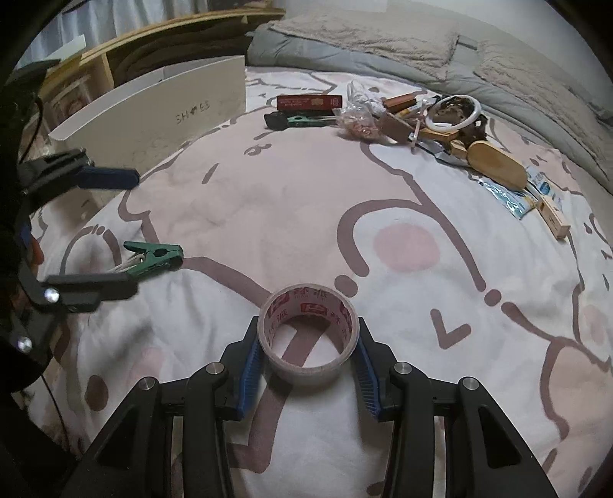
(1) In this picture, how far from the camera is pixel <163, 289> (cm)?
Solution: 13.3
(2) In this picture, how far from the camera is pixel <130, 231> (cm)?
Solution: 17.1
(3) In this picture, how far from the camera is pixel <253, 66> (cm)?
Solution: 70.1
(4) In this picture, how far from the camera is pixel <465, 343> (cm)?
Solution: 10.7
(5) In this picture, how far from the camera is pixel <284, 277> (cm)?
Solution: 13.9
